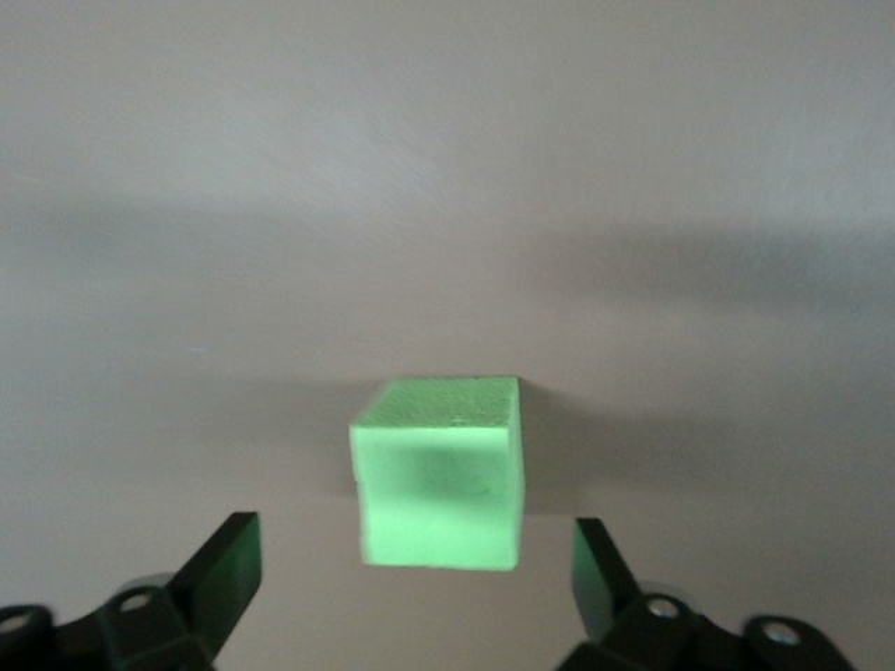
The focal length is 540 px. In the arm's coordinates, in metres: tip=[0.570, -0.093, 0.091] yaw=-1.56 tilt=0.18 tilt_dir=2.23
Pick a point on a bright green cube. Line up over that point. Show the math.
Bright green cube: pixel (437, 443)
Spot straight below the gripper: (440, 485)
Error right in the picture ≈ -0.001 m
Error up in the picture ≈ 0.017 m
Picture right, in the arm's axes = (cos(yaw), sin(yaw)) = (cos(-1.56), sin(-1.56)) = (0.011, -1.000)
Picture up, in the arm's axes = (-sin(yaw), cos(yaw)) = (1.000, 0.011)
Move = error right * picture right + error up * picture up = -0.001 * (0.011, -1.000) + 0.017 * (1.000, 0.011) = (0.017, 0.001) m
Target = tip + move = (0.570, -0.093) + (0.017, 0.001) = (0.587, -0.092) m
Distance to move = sqrt(0.017^2 + 0.001^2) = 0.017 m
Lined up before moving (within 0.02 m)? 0.017 < 0.02, so yes
